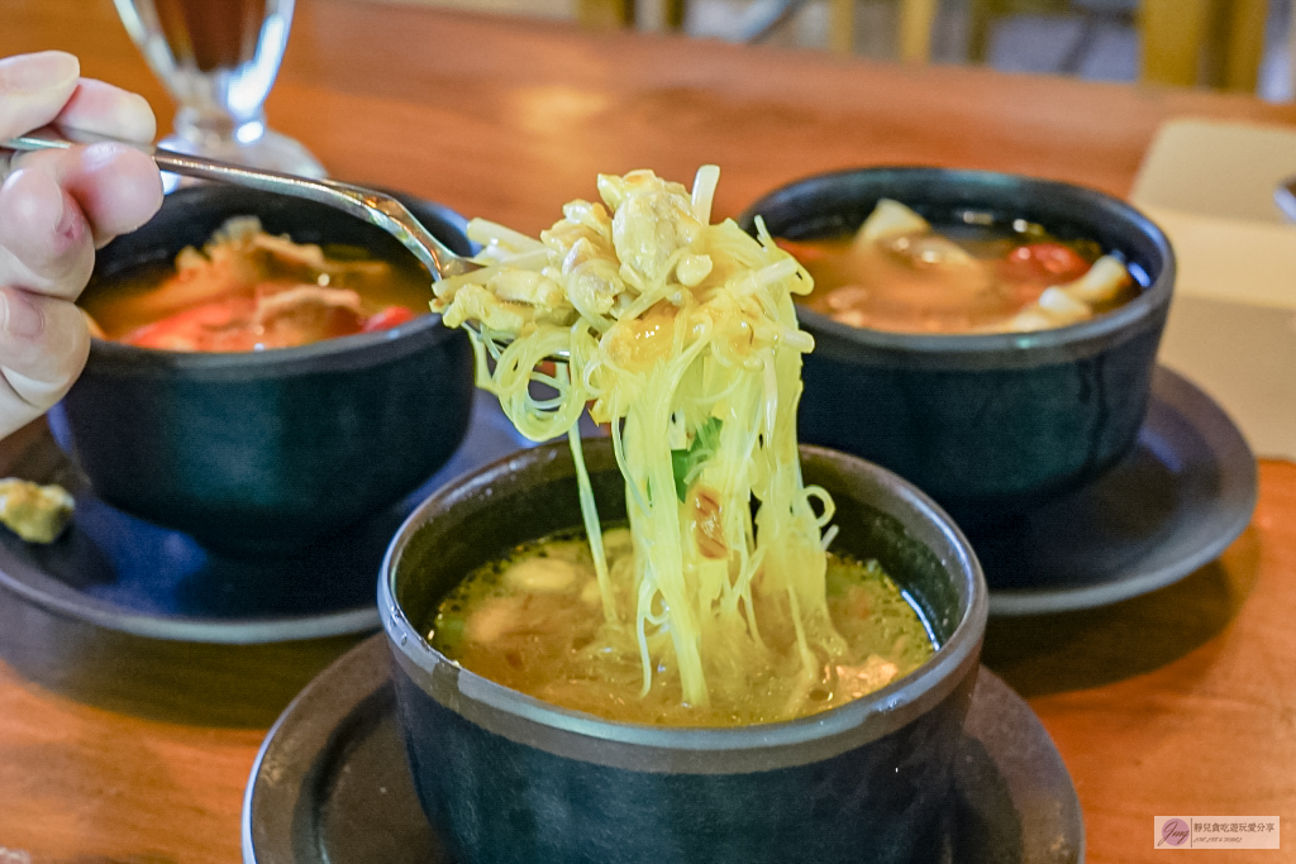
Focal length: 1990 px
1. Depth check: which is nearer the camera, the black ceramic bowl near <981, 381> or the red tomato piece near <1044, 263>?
The black ceramic bowl.
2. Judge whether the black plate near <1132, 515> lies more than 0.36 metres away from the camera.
Yep.
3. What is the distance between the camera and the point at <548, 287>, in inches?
About 18.0 inches.
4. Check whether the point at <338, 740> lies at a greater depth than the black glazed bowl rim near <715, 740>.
Yep.
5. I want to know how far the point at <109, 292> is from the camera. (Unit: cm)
About 61.2 centimetres.
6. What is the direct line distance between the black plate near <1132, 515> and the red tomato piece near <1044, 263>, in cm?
About 9.6 centimetres.
